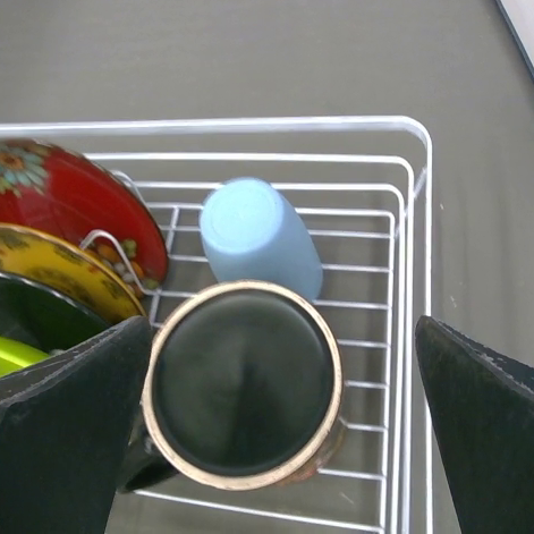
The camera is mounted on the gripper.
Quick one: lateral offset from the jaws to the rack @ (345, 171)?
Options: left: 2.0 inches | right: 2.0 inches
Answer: right: 2.0 inches
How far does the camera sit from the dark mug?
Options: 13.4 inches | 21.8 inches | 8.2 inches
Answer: 8.2 inches
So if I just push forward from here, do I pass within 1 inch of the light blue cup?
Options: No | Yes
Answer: No
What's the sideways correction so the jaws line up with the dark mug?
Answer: Left: 0.8 inches
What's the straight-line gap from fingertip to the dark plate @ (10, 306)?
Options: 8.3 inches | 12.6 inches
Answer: 8.3 inches
